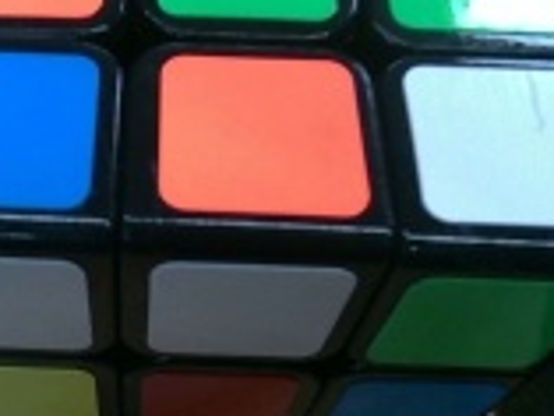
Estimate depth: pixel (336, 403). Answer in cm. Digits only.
6.9

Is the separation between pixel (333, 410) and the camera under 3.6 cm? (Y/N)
N

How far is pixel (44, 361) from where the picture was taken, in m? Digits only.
0.059

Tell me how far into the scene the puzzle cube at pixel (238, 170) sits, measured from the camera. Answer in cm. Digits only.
5.0

